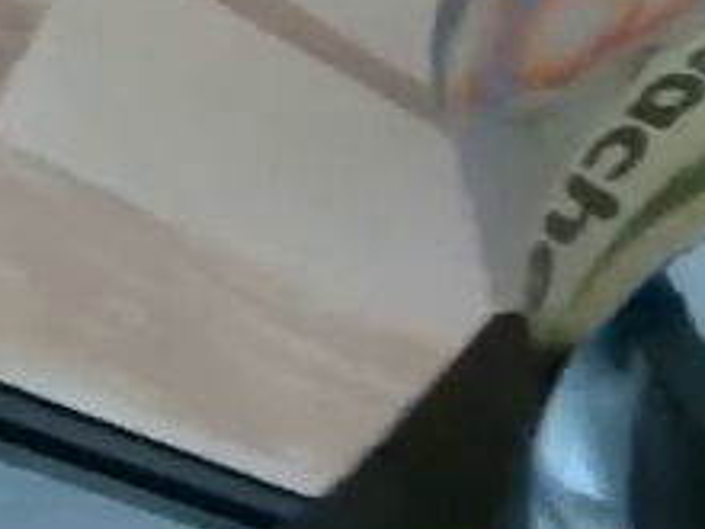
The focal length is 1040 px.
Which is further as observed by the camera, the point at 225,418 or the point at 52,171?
the point at 225,418

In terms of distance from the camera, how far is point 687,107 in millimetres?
100

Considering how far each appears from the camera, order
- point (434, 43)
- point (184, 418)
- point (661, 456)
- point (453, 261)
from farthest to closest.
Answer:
point (184, 418), point (453, 261), point (434, 43), point (661, 456)

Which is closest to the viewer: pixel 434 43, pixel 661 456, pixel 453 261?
pixel 661 456

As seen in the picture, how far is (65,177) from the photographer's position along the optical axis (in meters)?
0.196

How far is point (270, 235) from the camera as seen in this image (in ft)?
0.672

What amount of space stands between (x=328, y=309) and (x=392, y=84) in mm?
52

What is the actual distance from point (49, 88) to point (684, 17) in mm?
115

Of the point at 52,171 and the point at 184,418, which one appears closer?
the point at 52,171

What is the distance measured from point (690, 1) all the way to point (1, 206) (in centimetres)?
13.3

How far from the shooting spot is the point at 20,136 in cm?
19.1

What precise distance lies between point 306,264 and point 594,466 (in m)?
0.115

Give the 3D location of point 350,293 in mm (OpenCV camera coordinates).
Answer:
(0, 6, 214)

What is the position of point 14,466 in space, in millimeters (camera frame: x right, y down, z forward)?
(-70, 42, 232)

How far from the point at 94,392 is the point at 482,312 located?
82mm

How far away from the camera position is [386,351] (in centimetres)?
22.3

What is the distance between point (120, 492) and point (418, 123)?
0.108m

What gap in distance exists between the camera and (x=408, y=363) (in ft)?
0.739

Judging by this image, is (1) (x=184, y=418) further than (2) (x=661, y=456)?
Yes

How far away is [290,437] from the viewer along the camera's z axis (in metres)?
0.236

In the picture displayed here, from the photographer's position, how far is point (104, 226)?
203 millimetres

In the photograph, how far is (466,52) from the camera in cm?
15.2

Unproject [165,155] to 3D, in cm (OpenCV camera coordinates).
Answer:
(-3.4, -2.0, 19.4)
